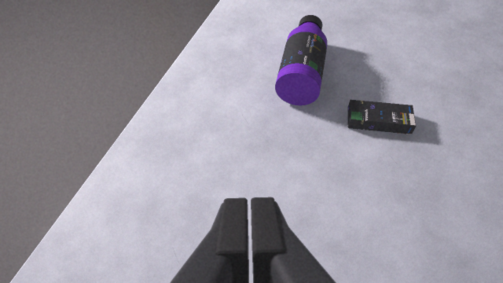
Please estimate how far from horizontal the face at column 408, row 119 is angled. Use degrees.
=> 0°
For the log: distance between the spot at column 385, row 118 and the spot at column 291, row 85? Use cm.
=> 10.6 cm
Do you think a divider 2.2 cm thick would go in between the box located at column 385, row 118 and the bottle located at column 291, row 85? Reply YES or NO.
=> YES
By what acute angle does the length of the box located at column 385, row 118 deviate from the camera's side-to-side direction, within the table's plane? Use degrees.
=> 8°
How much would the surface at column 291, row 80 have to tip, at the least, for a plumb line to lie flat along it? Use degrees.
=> 0°
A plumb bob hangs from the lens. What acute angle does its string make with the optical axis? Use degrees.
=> 37°
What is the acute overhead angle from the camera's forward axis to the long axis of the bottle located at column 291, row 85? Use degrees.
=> 14°
